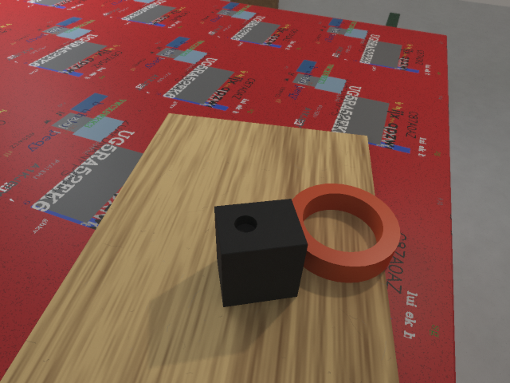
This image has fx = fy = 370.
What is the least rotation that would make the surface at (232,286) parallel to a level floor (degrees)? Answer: 90
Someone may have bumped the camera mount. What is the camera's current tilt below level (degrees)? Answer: 42
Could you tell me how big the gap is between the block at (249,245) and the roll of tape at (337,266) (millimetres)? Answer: 5
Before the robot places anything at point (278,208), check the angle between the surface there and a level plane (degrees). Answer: 0
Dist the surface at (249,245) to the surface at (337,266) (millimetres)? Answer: 93
